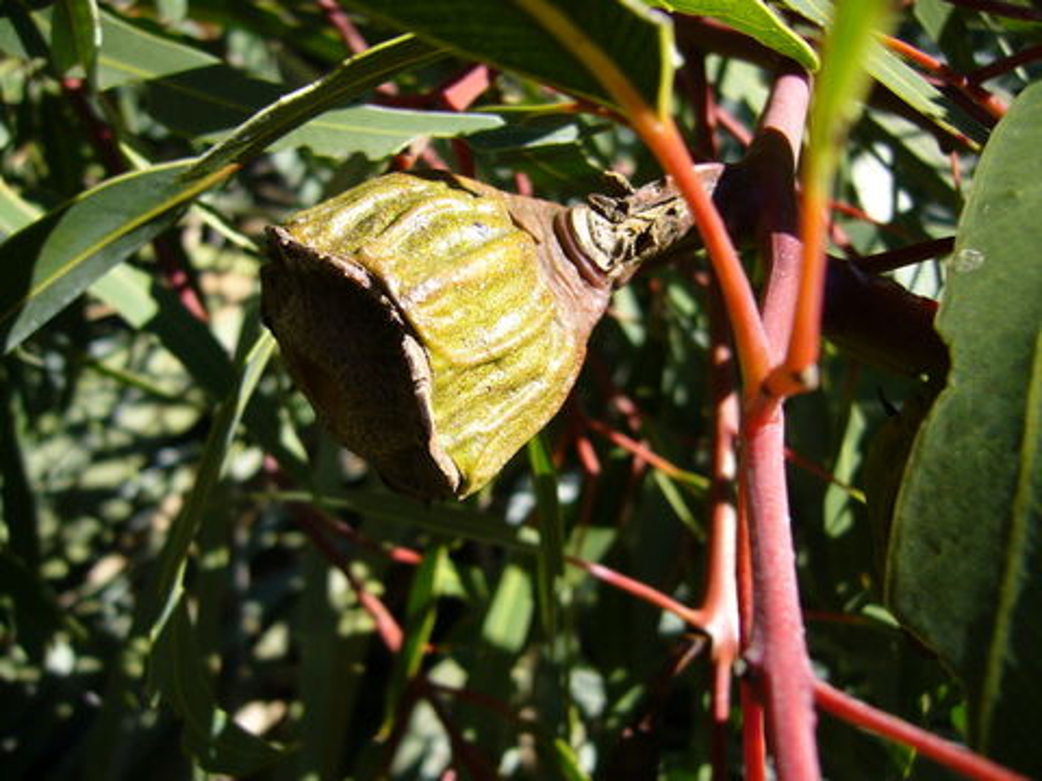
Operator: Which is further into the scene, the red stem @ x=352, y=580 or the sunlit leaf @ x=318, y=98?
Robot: the red stem
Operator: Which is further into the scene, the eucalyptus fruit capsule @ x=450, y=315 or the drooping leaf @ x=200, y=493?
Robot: the drooping leaf
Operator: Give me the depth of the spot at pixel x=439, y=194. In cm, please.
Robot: about 21.0 cm
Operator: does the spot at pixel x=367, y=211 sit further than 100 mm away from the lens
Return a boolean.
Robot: true
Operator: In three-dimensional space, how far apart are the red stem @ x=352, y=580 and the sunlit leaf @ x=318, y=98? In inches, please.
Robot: about 4.5 in
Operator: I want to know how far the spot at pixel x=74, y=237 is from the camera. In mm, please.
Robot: about 242 mm
